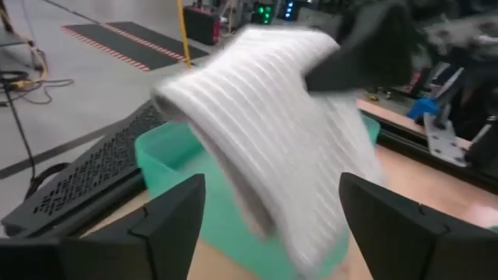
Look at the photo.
1. Side of the teal tray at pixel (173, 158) with respect to the end effector: left or right?
Left
2. how much do we translate the arm in the plane normal to the approach direction to target the towel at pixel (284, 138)
Right by 0.4in, then up by 0.2in
3. Forward distance along the gripper's pointing direction, fingertips to the towel?
1.9in
